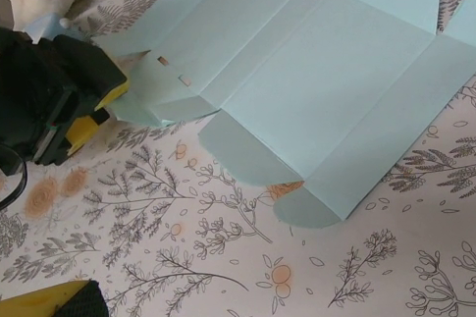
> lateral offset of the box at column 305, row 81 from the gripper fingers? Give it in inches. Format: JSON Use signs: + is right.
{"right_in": 0.6}
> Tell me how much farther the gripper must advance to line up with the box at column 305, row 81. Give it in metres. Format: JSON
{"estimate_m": 0.225}
